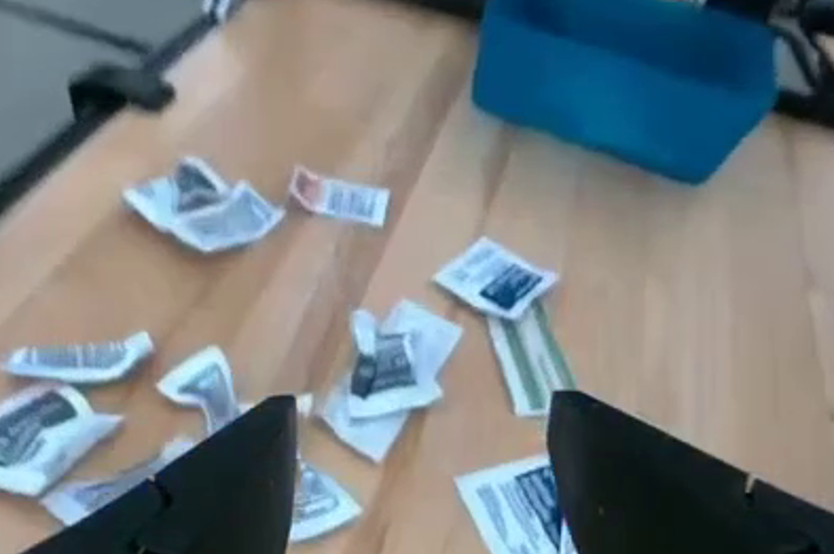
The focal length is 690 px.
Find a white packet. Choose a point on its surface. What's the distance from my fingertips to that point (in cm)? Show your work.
Where the fingertips would meet: at (425, 415), depth: about 10.9 cm
White packet: at (494, 280), depth: about 36.1 cm
Ahead = object depth - fingertip depth = 36.1 - 10.9 = 25.2 cm
Right of the fingertips: about 6.0 cm
Down from the fingertips: about -2.8 cm
Distance = sqrt(ahead^2 + right^2 + down^2) = sqrt(25.2^2 + 6.0^2 + (-2.8)^2) = 26.1 cm
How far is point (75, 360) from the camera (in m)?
0.285
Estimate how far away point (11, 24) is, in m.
1.856
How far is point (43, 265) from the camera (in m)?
0.327
